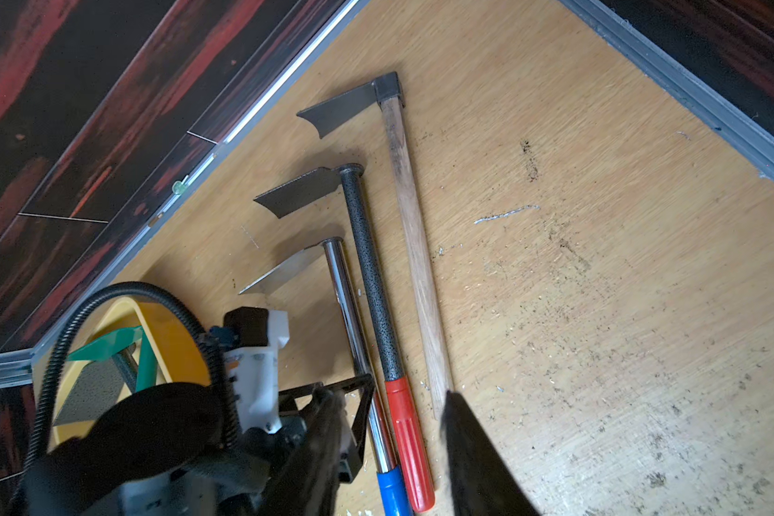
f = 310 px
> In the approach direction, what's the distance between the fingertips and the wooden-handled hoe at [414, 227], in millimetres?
249 millimetres
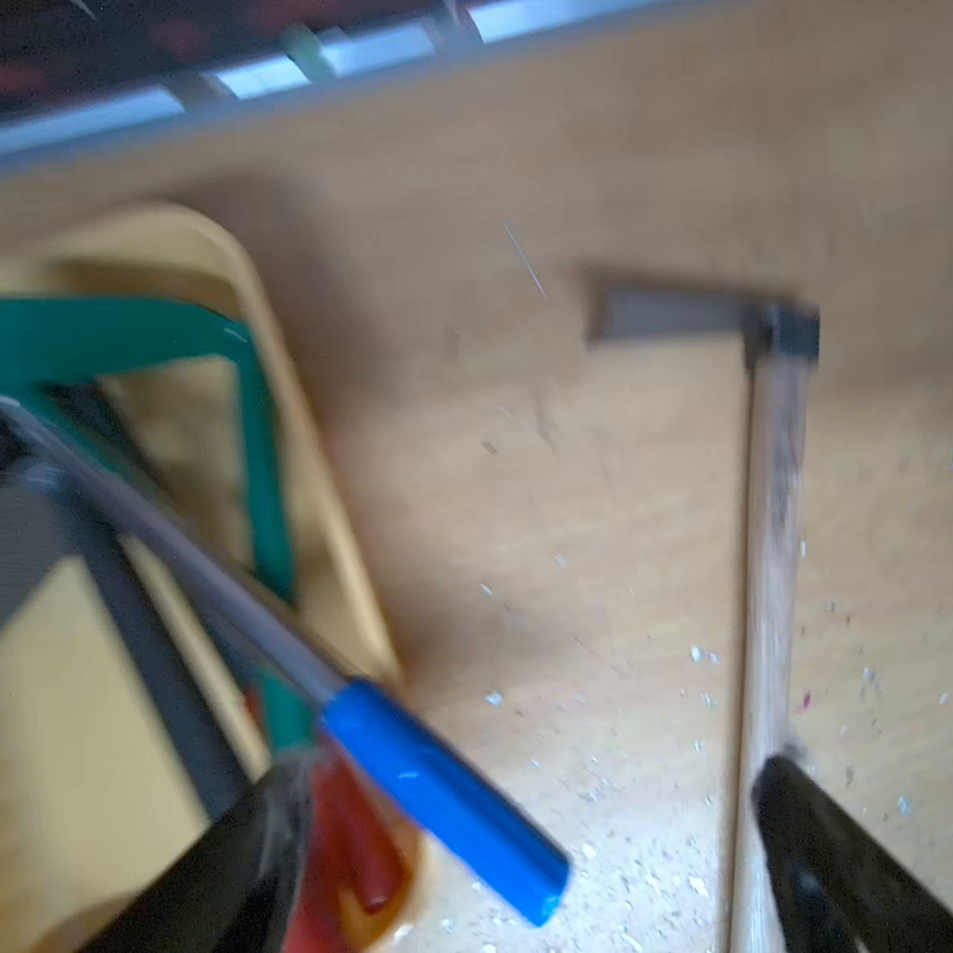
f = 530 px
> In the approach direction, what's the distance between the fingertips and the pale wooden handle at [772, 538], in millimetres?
202 millimetres
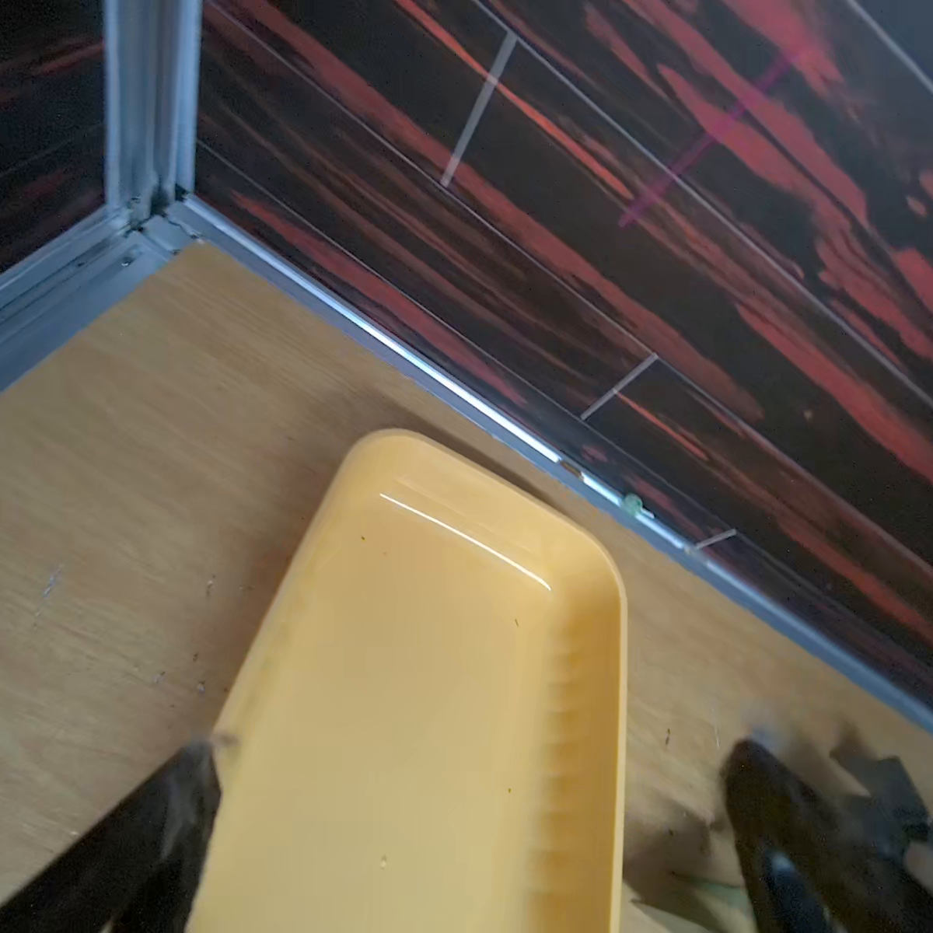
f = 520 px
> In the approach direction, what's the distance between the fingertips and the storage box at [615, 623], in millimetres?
255 millimetres
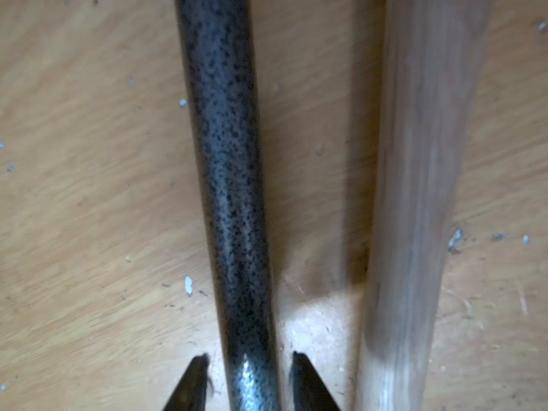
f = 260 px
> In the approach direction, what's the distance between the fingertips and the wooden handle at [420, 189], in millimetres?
14 millimetres
